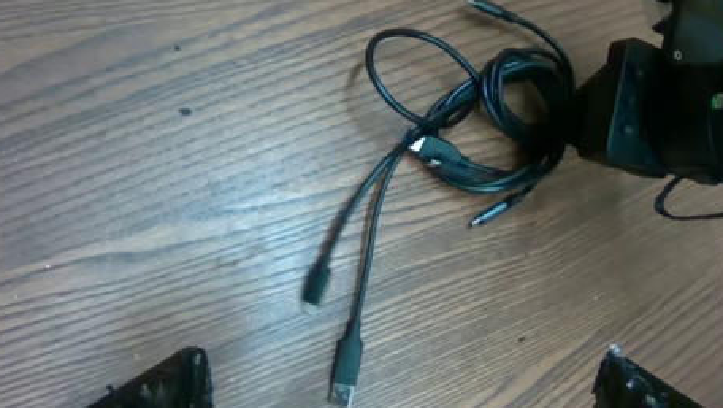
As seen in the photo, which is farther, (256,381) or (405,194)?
(405,194)

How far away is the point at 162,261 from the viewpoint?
0.971 ft

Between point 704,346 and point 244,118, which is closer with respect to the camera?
point 244,118

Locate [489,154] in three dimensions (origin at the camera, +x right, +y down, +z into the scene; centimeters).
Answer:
(9.2, -3.5, 36.3)

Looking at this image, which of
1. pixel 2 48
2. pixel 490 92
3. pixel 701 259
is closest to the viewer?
pixel 2 48

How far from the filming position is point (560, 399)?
1.127 feet

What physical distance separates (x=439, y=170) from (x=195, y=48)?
171 mm

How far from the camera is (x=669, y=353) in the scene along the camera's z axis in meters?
0.375

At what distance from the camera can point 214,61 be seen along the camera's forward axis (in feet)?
1.064

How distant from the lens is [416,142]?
343 mm

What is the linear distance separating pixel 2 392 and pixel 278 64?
0.746ft

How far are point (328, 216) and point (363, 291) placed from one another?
5.1cm

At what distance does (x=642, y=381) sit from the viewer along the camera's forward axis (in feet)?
0.250

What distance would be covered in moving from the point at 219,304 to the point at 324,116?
0.428 feet

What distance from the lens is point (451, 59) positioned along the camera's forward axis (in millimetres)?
370

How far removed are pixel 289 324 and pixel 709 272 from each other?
341mm

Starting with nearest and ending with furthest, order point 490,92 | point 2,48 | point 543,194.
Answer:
point 2,48 → point 490,92 → point 543,194

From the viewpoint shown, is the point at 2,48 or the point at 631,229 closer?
the point at 2,48

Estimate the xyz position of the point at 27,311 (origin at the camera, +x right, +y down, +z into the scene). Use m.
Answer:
(-0.167, 0.054, 0.276)

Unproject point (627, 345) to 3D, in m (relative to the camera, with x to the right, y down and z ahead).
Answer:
(0.197, 0.105, 0.365)

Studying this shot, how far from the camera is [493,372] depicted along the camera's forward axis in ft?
1.098

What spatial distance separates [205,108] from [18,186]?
4.06 inches

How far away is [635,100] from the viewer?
0.864ft
